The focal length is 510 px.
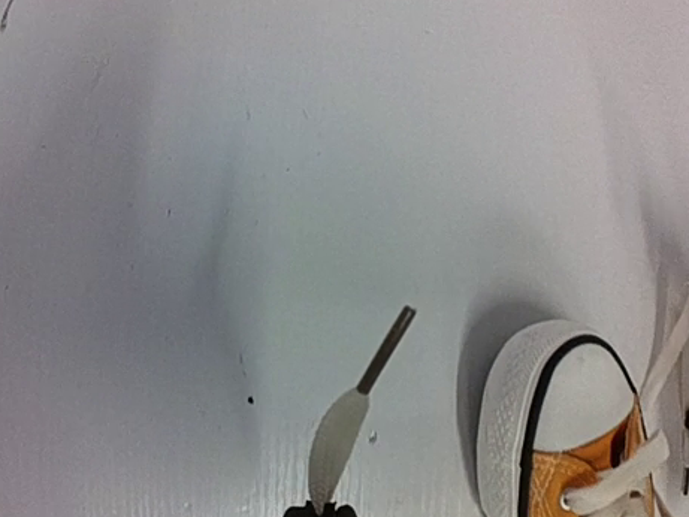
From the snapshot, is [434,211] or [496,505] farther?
[434,211]

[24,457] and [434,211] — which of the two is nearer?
[24,457]

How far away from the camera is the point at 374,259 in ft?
0.71

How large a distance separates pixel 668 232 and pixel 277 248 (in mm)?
238

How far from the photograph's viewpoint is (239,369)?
0.19m

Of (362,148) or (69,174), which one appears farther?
(362,148)

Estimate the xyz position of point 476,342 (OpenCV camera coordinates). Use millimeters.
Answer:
(59, 38, 222)

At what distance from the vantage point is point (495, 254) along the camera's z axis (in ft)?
0.76

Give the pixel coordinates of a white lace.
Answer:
(338, 446)

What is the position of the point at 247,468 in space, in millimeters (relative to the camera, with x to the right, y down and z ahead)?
(-38, 82, 185)

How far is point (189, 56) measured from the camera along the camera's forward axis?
8.32 inches

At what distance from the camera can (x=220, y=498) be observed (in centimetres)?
18.0

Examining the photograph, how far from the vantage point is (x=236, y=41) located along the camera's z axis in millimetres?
219

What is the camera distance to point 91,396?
6.87 inches

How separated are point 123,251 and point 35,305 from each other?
0.04 m

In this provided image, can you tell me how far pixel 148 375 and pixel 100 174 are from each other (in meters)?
0.09

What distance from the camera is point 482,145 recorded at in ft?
0.80

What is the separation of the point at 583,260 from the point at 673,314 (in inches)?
3.15
